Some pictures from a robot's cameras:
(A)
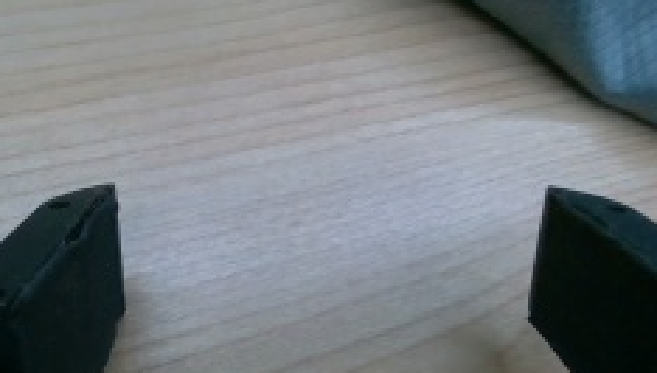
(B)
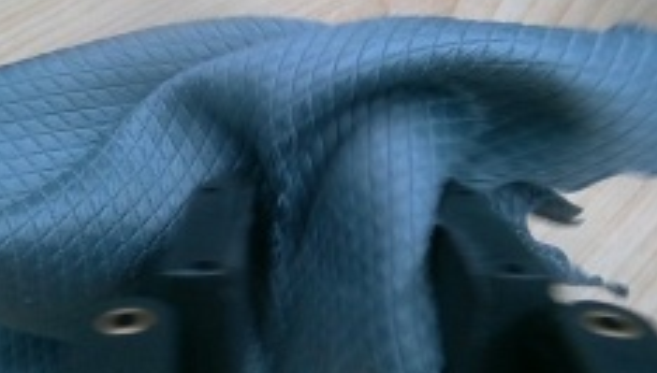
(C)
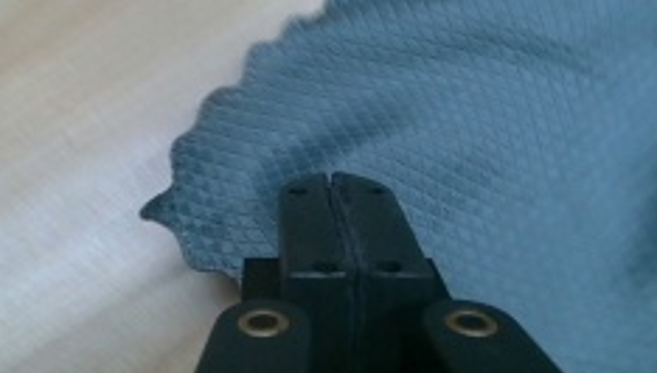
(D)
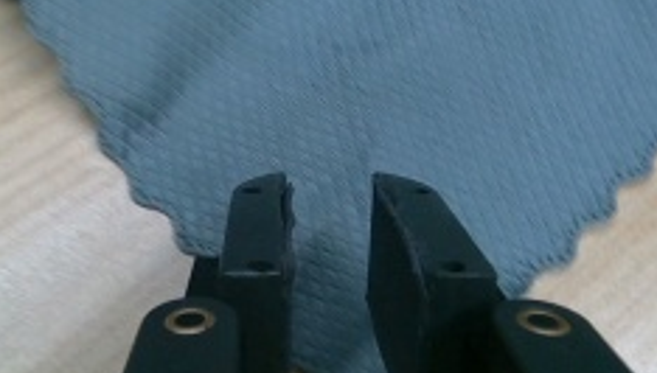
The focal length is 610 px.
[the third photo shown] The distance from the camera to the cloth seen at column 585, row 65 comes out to 12.0 cm.
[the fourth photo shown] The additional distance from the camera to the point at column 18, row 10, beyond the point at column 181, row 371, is 7.4 cm.
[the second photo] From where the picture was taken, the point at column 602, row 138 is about 10.3 cm away.
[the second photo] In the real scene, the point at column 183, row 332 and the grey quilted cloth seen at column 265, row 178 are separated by 3.3 cm, point to point.
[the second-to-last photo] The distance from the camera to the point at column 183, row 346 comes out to 11.5 cm.
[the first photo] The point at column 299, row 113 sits 13.0 cm from the camera.
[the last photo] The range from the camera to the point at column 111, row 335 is 11.0 cm.
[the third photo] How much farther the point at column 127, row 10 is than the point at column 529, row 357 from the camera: 7.0 cm.
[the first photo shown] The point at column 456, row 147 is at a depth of 13.2 cm.
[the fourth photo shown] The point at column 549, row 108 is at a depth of 14.2 cm.
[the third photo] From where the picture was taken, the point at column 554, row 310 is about 10.3 cm away.
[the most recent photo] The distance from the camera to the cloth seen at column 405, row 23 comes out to 14.7 cm.
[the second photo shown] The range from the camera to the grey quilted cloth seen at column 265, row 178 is 9.6 cm.
